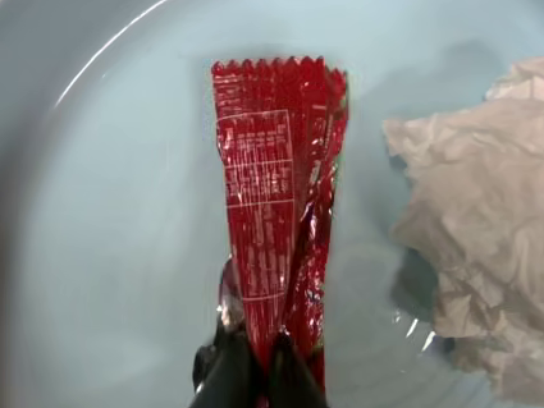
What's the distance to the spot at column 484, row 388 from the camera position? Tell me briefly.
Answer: 11.9 centimeters from the camera.
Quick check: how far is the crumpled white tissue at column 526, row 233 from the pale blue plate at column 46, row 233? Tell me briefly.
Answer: approx 9.9 centimeters
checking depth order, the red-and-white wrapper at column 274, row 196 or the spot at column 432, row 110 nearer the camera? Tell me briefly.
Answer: That would be the red-and-white wrapper at column 274, row 196.
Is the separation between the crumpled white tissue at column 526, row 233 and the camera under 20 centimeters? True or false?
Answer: True.
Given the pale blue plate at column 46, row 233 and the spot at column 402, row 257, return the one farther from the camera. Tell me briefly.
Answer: I think the spot at column 402, row 257.
